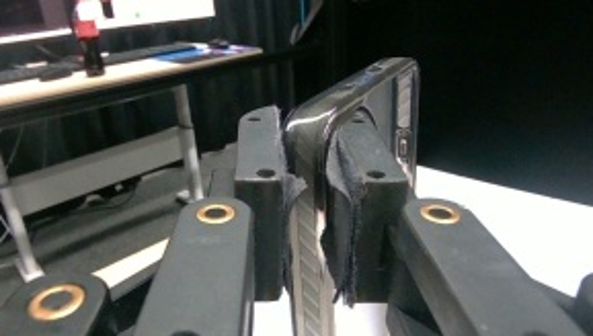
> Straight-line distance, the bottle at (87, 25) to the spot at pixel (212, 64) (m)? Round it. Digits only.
0.4
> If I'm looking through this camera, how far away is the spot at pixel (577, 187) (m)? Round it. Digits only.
1.1
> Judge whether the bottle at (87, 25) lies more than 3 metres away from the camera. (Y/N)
N
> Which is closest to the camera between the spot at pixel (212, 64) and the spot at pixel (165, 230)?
spot at pixel (212, 64)
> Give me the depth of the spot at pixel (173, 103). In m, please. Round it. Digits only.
2.3
